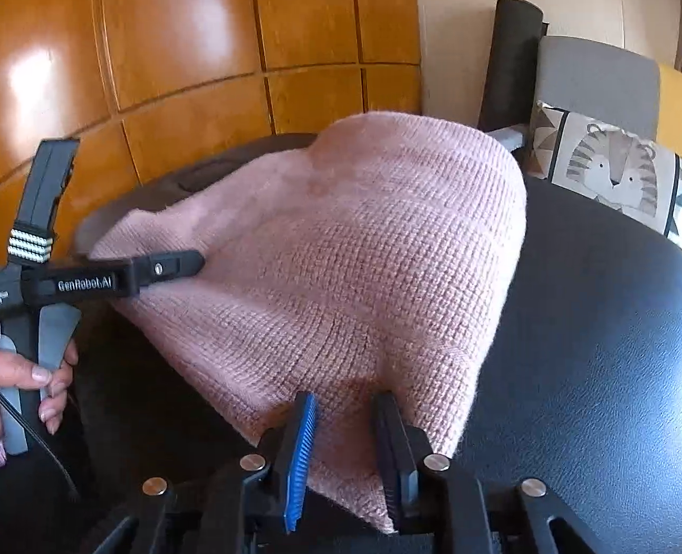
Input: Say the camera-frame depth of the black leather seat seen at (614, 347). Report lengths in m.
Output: I'd say 0.157 metres.
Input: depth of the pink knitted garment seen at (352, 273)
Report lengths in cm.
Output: The depth is 14.1 centimetres.
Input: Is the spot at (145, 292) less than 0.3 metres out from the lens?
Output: yes
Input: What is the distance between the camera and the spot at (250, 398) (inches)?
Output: Maybe 4.7 inches.
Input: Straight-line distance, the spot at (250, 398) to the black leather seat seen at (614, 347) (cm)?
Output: Close to 22.6 centimetres.
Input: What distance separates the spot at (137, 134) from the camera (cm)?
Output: Its depth is about 57.1 centimetres.
